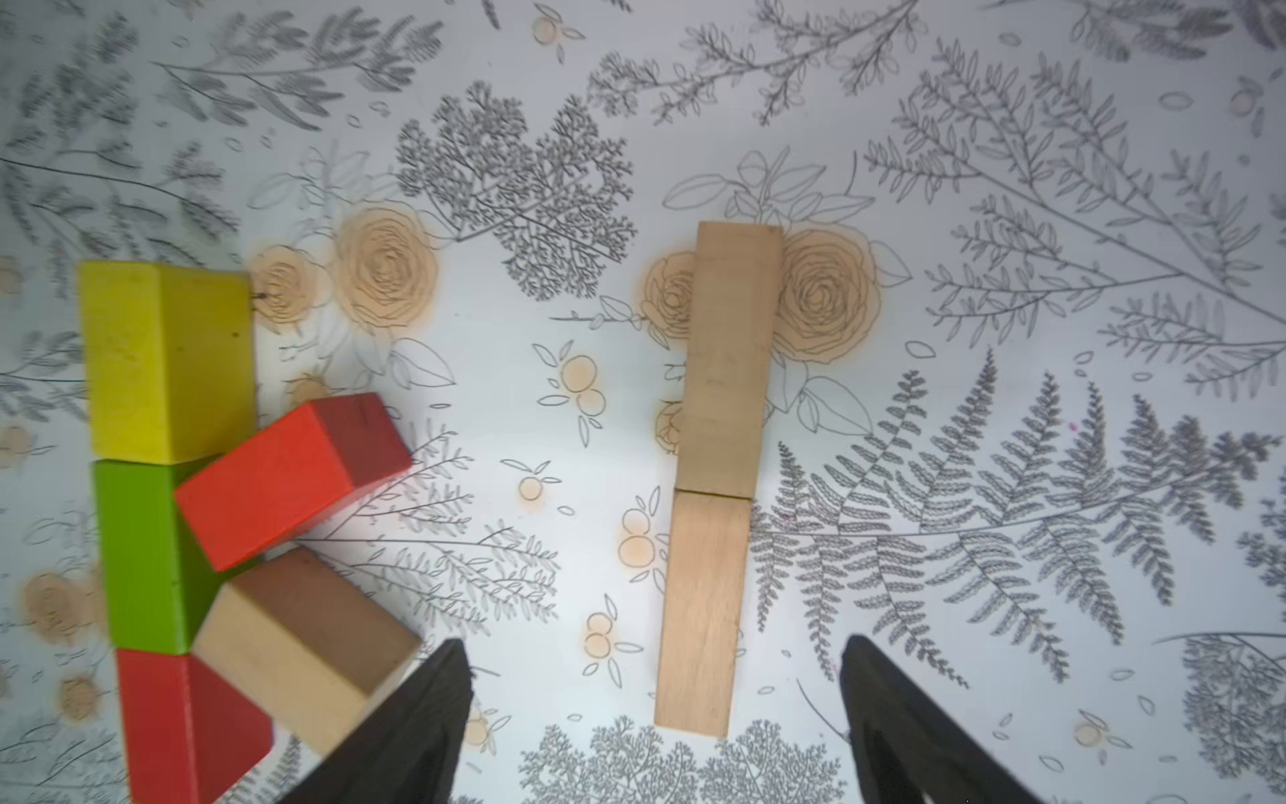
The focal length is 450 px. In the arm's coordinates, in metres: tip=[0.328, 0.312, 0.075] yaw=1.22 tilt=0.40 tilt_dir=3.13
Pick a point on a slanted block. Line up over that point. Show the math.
Slanted block: at (163, 316)
Spot straight below the gripper: (673, 563)
Error right in the picture: about -0.158 m
Error up in the picture: about 0.070 m
Picture right, in the arm's axes = (cos(yaw), sin(yaw)) = (cos(1.22), sin(1.22)) = (0.344, 0.939)
Picture up, in the arm's axes = (-sin(yaw), cos(yaw)) = (-0.939, 0.344)
Move = error right * picture right + error up * picture up = -0.158 * (0.344, 0.939) + 0.070 * (-0.939, 0.344) = (-0.120, -0.124) m
New position = tip + move = (0.328, 0.312) + (-0.120, -0.124) = (0.208, 0.188) m
Length of the move = sqrt((-0.120)^2 + (-0.124)^2) = 0.173 m
Lined up before the move (within 0.02 m)? 0.173 >= 0.02, so no
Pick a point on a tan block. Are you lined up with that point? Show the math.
Tan block: at (712, 520)
Spot straight below the gripper: (673, 563)
Error right in the picture: about 0.012 m
Error up in the picture: about 0.013 m
Picture right, in the arm's axes = (cos(yaw), sin(yaw)) = (cos(1.22), sin(1.22)) = (0.344, 0.939)
Picture up, in the arm's axes = (-sin(yaw), cos(yaw)) = (-0.939, 0.344)
Move = error right * picture right + error up * picture up = 0.012 * (0.344, 0.939) + 0.013 * (-0.939, 0.344) = (-0.008, 0.016) m
New position = tip + move = (0.328, 0.312) + (-0.008, 0.016) = (0.320, 0.328) m
Length of the move = sqrt((-0.008)^2 + 0.016^2) = 0.018 m
Lined up (within 0.02 m)? 0.018 < 0.02, so yes
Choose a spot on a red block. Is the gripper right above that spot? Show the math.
Red block: at (332, 447)
Spot straight below the gripper: (673, 563)
Error right in the picture: about -0.102 m
Error up in the picture: about 0.034 m
Picture right, in the arm's axes = (cos(yaw), sin(yaw)) = (cos(1.22), sin(1.22)) = (0.344, 0.939)
Picture up, in the arm's axes = (-sin(yaw), cos(yaw)) = (-0.939, 0.344)
Move = error right * picture right + error up * picture up = -0.102 * (0.344, 0.939) + 0.034 * (-0.939, 0.344) = (-0.067, -0.084) m
New position = tip + move = (0.328, 0.312) + (-0.067, -0.084) = (0.261, 0.228) m
Length of the move = sqrt((-0.067)^2 + (-0.084)^2) = 0.107 m
Lined up (within 0.02 m)? 0.107 >= 0.02, so no
